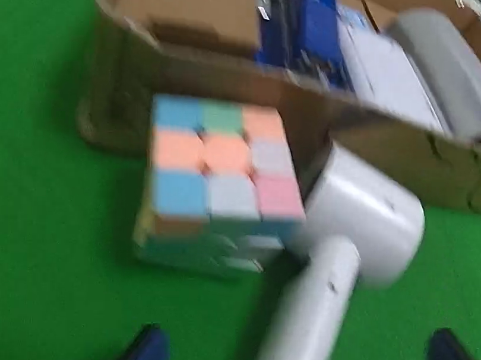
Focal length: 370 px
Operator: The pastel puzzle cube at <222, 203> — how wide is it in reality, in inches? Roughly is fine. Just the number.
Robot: 2
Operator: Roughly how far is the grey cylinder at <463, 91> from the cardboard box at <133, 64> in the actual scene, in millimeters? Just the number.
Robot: 199
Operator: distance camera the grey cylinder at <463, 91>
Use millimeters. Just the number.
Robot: 214
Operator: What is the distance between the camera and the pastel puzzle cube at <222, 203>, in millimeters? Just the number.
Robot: 123
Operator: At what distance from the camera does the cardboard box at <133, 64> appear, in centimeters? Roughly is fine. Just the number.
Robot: 13
